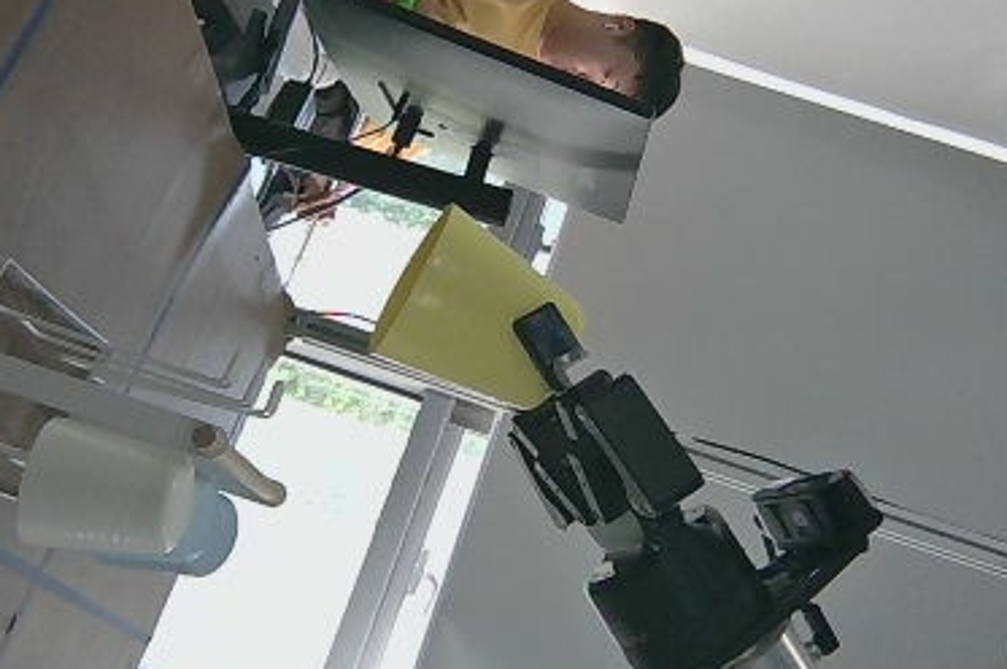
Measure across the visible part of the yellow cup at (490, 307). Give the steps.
Real span ≈ 6.9 cm
Edge pixels: (449, 382), (519, 257)
Span in pixels = √((519 − 449)² + (382 − 257)²) = 143 px
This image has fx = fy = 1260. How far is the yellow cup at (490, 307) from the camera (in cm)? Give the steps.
Depth = focal length × real span / span in pixels = 1260 × 6.9 / 143 = 60.8 cm
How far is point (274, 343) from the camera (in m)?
1.456
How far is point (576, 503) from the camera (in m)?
0.638
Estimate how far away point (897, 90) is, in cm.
285.1
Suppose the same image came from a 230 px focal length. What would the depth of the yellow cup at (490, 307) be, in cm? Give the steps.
Depth = focal length × real span / span in pixels = 230 × 6.9 / 143 = 11.1 cm
